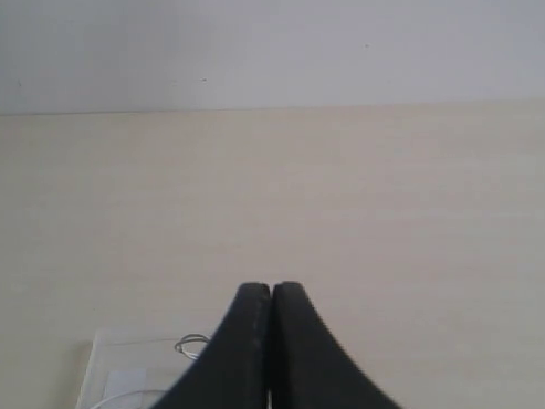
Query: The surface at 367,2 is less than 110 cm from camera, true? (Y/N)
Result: Y
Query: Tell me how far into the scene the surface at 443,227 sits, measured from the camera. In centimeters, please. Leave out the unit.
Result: 47.2
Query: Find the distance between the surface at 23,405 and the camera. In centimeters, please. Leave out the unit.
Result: 34.2
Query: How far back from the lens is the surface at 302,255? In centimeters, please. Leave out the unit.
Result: 44.8
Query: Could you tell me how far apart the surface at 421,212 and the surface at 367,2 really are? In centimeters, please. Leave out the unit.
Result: 27.3
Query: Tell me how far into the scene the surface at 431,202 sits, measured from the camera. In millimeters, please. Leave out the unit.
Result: 503
